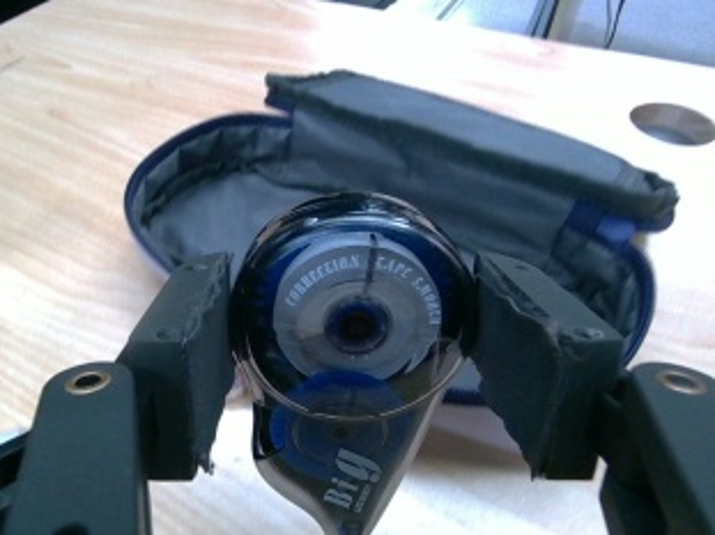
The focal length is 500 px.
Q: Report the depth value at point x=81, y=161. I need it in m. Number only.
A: 0.300
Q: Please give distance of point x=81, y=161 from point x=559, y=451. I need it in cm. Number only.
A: 31.8
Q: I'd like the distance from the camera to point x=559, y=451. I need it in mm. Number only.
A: 74
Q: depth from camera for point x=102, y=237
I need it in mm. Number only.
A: 258
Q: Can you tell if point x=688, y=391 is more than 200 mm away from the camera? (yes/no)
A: No.
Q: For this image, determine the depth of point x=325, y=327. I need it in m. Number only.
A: 0.091
